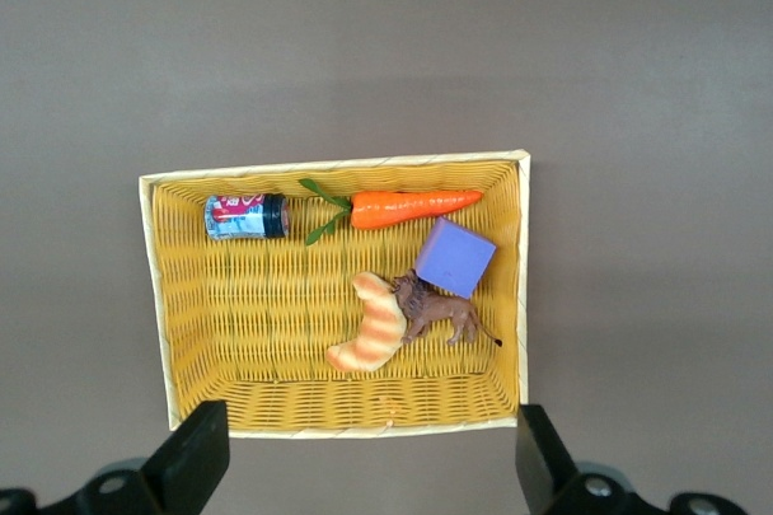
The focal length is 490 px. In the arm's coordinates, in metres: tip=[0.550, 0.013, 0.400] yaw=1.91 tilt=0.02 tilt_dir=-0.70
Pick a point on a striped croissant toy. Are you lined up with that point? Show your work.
Striped croissant toy: at (383, 328)
Going straight down, the gripper lands at: (402, 245)
Error right in the image: about -0.021 m
Error up in the image: about -0.088 m
Image right, in the arm's axes = (cos(yaw), sin(yaw)) = (cos(1.91), sin(1.91)) = (-0.333, 0.943)
Image up, in the arm's axes = (-sin(yaw), cos(yaw)) = (-0.943, -0.333)
Move = error right * image right + error up * image up = -0.021 * (-0.333, 0.943) + (-0.088) * (-0.943, -0.333) = (0.090, 0.010) m
Goal = tip + move = (0.550, 0.013) + (0.090, 0.010) = (0.640, 0.023) m
Length of the move = sqrt(0.090^2 + 0.010^2) = 0.091 m
Lined up (within 0.02 m)? 0.091 >= 0.02, so no
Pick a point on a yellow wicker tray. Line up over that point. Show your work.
Yellow wicker tray: at (249, 310)
Going straight down, the gripper lands at: (402, 245)
Error right in the image: about -0.177 m
Error up in the image: about -0.076 m
Image right, in the arm's axes = (cos(yaw), sin(yaw)) = (cos(1.91), sin(1.91)) = (-0.333, 0.943)
Image up, in the arm's axes = (-sin(yaw), cos(yaw)) = (-0.943, -0.333)
Move = error right * image right + error up * image up = -0.177 * (-0.333, 0.943) + (-0.076) * (-0.943, -0.333) = (0.131, -0.142) m
Goal = tip + move = (0.550, 0.013) + (0.131, -0.142) = (0.681, -0.129) m
Length of the move = sqrt(0.131^2 + (-0.142)^2) = 0.193 m
Lined up before moving (within 0.02 m)? 0.193 >= 0.02, so no
